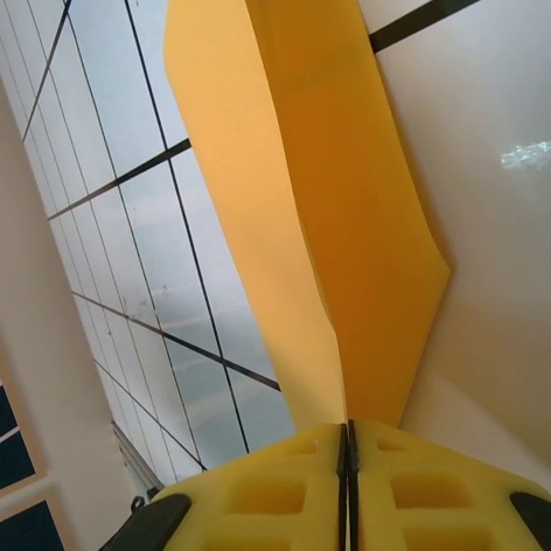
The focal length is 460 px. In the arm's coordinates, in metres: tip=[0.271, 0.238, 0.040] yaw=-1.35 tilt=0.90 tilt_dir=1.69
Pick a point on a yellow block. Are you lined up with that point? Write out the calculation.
Yellow block: at (274, 77)
Going straight down, the gripper lands at: (443, 390)
Error right in the picture ~ -0.032 m
Error up in the picture ~ 0.070 m
Picture right, in the arm's axes = (cos(yaw), sin(yaw)) = (cos(-1.35), sin(-1.35)) = (0.219, -0.976)
Picture up, in the arm's axes = (-sin(yaw), cos(yaw)) = (0.976, 0.219)
Move = error right * picture right + error up * picture up = -0.032 * (0.219, -0.976) + 0.070 * (0.976, 0.219) = (0.061, 0.047) m
New position = tip + move = (0.271, 0.238) + (0.061, 0.047) = (0.332, 0.285) m
Distance to move = sqrt(0.061**2 + 0.047**2) = 0.077 m
Lined up (within 0.02 m)? 0.077 >= 0.02, so no
